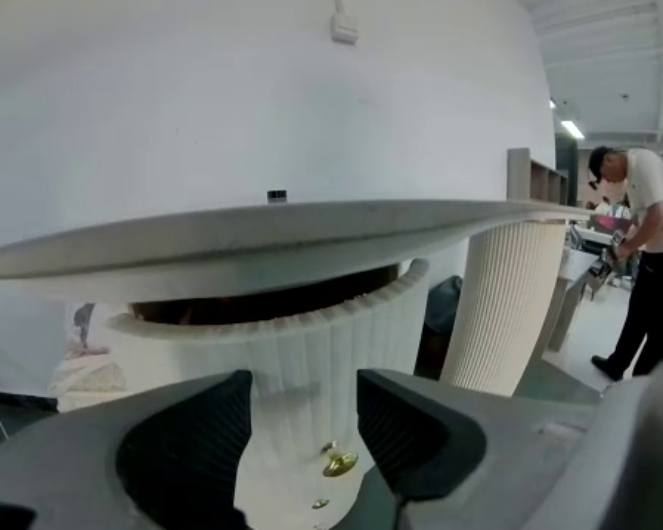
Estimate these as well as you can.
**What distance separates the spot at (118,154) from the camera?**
0.408 m.

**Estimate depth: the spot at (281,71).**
0.526 m.

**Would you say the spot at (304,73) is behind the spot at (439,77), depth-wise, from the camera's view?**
No.

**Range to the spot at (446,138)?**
0.819 m.

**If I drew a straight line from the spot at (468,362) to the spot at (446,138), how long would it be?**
0.863 m.

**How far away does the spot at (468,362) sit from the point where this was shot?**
0.659 m.

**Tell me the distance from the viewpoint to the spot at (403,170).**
0.770 m.

